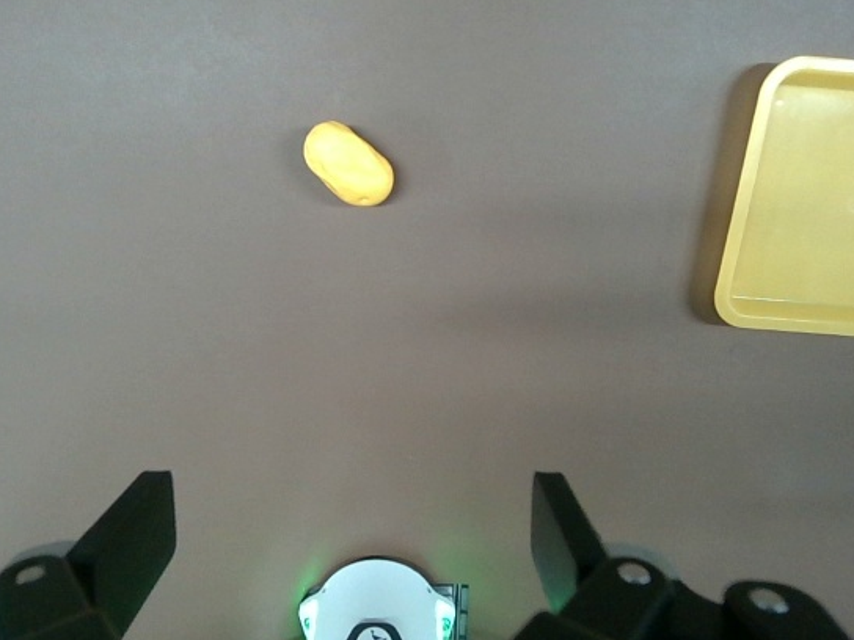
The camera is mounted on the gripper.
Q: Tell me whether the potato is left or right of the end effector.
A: Left.
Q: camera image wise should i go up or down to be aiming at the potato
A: Up.
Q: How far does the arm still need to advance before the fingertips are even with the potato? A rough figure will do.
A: 39 cm.
